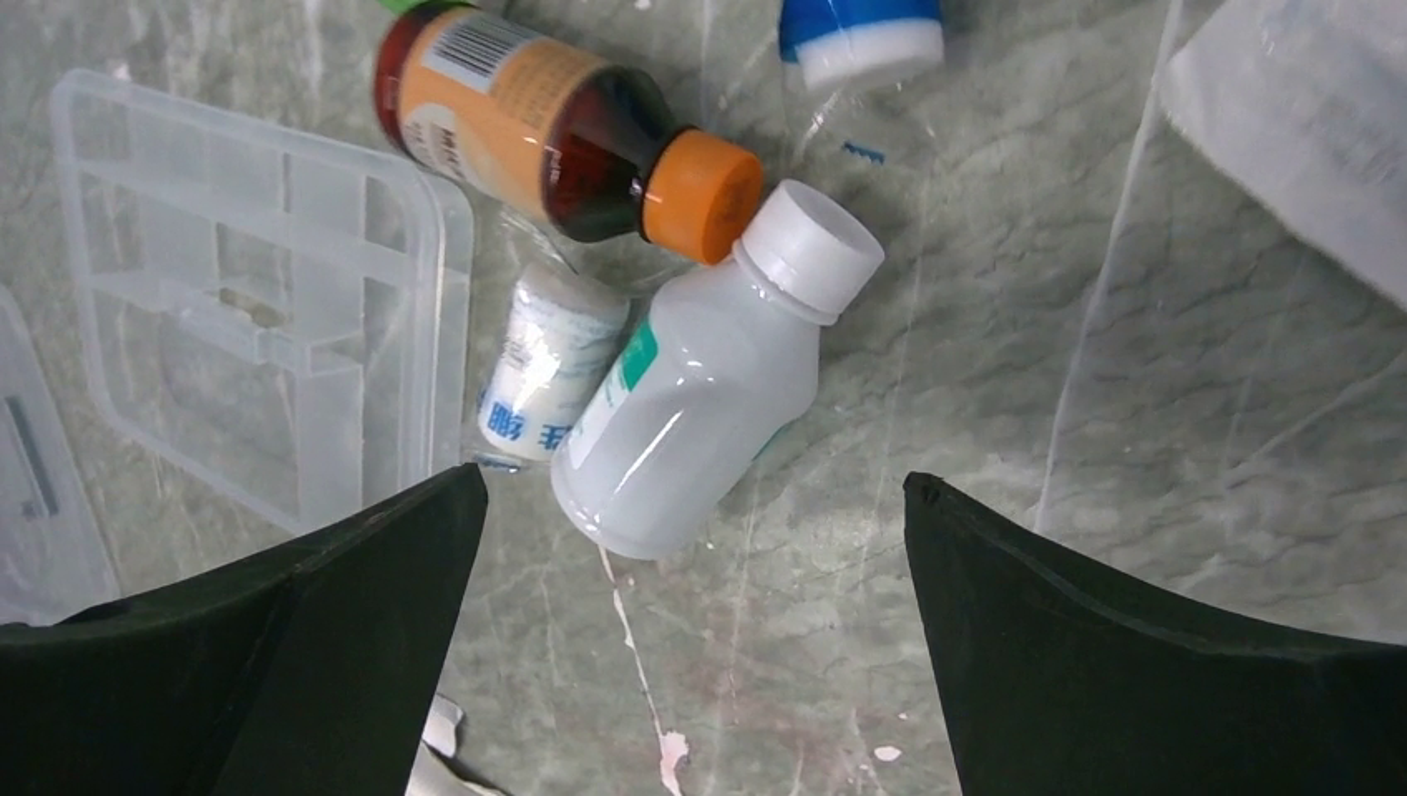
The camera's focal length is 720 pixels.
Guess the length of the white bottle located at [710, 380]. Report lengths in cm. 10.2 cm
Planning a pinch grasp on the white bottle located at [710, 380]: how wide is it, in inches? 1.7 in
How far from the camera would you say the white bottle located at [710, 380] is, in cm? 16.2 cm
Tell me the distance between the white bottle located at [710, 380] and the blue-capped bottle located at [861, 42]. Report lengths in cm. 7.6 cm
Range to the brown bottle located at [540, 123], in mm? 164 mm
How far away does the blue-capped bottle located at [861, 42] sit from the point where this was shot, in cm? 14.3 cm
